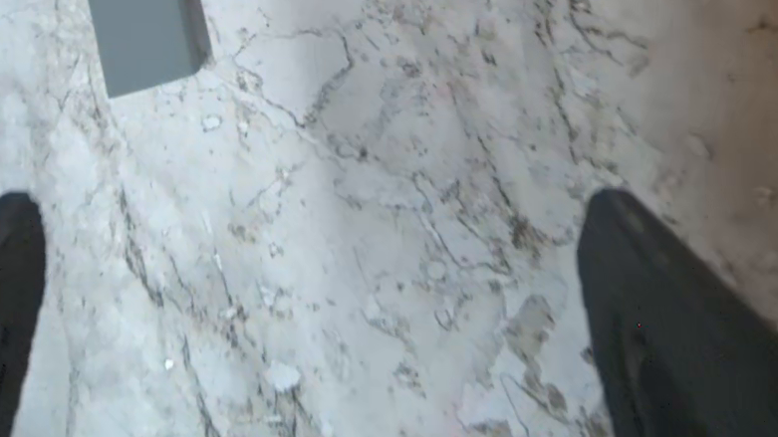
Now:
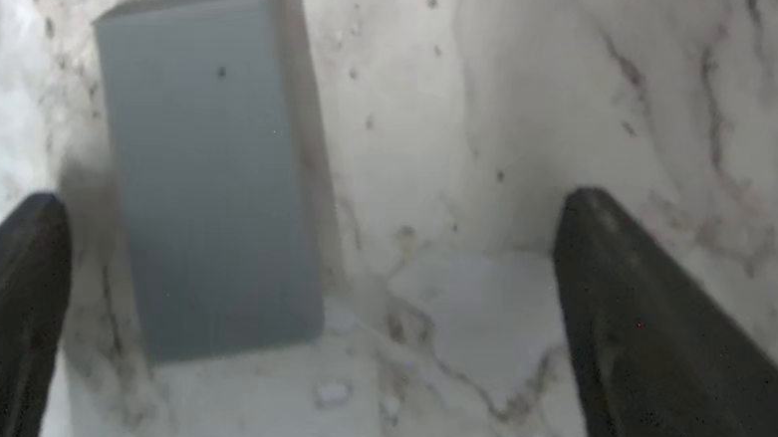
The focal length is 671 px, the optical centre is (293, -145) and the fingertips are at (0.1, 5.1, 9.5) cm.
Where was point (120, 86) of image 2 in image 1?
out of view
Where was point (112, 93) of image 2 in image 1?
out of view
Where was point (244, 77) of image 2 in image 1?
out of view
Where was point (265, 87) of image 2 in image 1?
out of view
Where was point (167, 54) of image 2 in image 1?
out of view
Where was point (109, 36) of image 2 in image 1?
out of view
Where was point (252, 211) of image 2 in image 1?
[154, 16]
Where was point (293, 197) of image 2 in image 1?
[176, 8]
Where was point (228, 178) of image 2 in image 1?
out of view
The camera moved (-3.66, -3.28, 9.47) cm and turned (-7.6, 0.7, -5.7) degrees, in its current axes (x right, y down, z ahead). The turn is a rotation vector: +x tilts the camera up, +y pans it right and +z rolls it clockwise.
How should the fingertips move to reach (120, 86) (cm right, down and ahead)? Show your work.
In image 1: out of view, so can't triangulate
Depth: about 9.0 cm
Right of the camera: about -2.3 cm
Down from the camera: about 2.9 cm
From the fingertips = (right, down, depth) - fingertips = (-2.3, 2.9, 9.0) - (0.1, 5.1, 9.5) = (-2.4, -2.2, -0.5) cm
Between the fingers? no
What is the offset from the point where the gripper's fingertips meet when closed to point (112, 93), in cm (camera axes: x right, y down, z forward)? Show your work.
In image 1: out of view, so can't triangulate
Depth: about 9.0 cm
Right of the camera: about -2.4 cm
Down from the camera: about 3.0 cm
From the fingertips = (right, down, depth) - fingertips = (-2.4, 3.0, 9.0) - (0.1, 5.1, 9.5) = (-2.5, -2.1, -0.5) cm
Between the fingers? no
